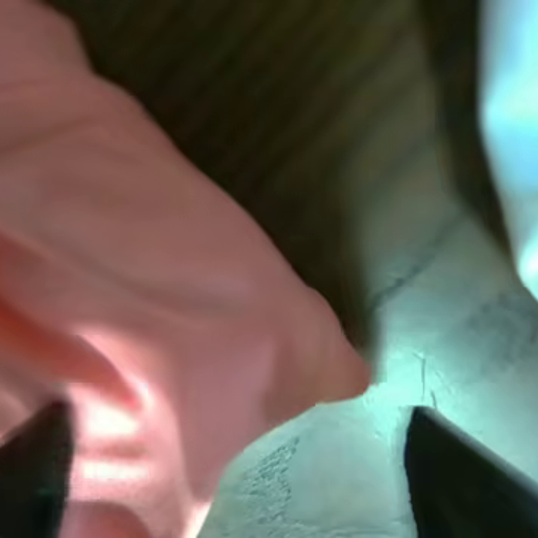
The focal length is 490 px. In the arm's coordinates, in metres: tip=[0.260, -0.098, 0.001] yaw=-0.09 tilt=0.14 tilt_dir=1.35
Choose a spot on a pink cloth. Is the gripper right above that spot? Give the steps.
Pink cloth: pixel (12, 277)
Going straight down, the gripper lands at: (237, 416)
Offset right in the picture ≈ -0.044 m
Offset up in the picture ≈ 0.031 m
Picture right, in the arm's axes = (cos(yaw), sin(yaw)) = (cos(-0.09), sin(-0.09)) = (0.996, -0.090)
Picture up, in the arm's axes = (-sin(yaw), cos(yaw)) = (0.090, 0.996)
Move = offset right · picture right + offset up · picture up = -0.044 · (0.996, -0.090) + 0.031 · (0.090, 0.996) = (-0.041, 0.035) m
Goal = tip + move = (0.260, -0.098) + (-0.041, 0.035) = (0.219, -0.063) m
Distance to move = √((-0.041)² + 0.035²) = 0.054 m
Lined up (within 0.02 m)? 0.054 ≥ 0.02, so no
